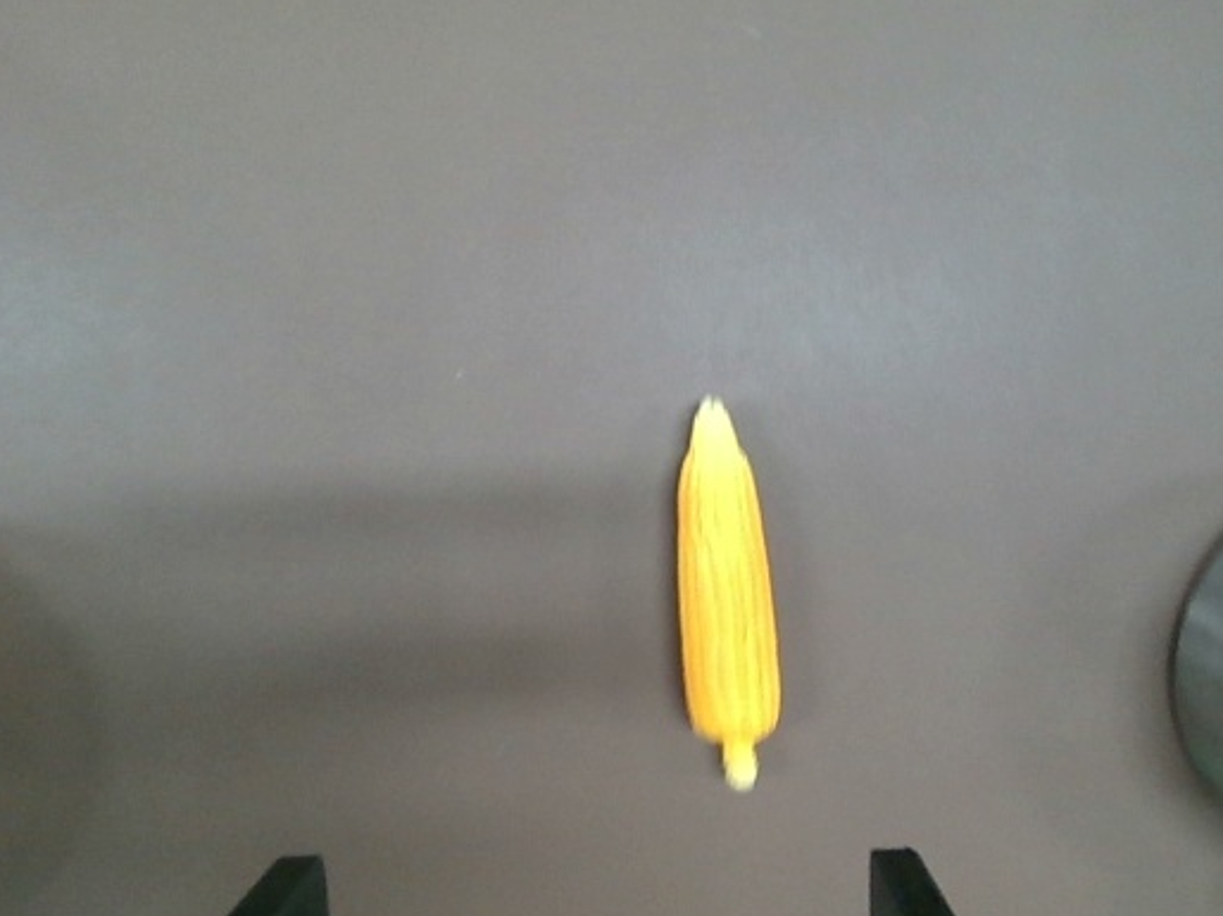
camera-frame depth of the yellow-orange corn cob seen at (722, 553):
19 inches
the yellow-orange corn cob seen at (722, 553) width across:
2 inches
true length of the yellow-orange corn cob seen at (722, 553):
9 inches
